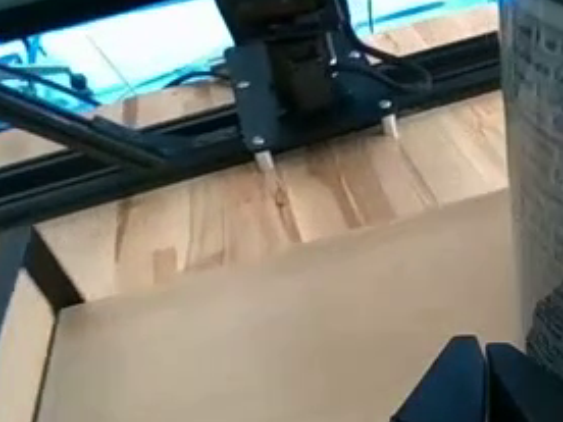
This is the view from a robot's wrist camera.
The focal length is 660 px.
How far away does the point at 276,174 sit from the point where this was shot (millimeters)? It's about 547 millimeters away.
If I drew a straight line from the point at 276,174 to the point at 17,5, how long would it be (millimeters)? Best guess: 514 millimeters.
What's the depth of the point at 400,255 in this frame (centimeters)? Around 21.4 centimeters.
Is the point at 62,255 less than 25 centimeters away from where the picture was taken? No
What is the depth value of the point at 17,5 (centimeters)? That's 90.0 centimeters.
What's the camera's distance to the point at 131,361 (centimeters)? Depth: 20.9 centimeters.
